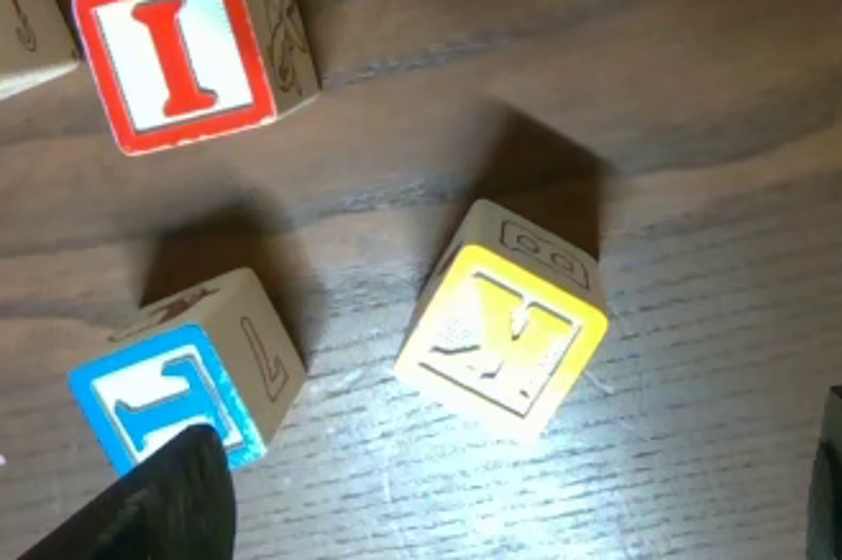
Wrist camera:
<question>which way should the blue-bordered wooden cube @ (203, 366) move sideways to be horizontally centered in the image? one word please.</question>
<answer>right</answer>
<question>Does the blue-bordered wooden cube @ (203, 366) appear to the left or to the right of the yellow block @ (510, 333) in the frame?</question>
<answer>left</answer>
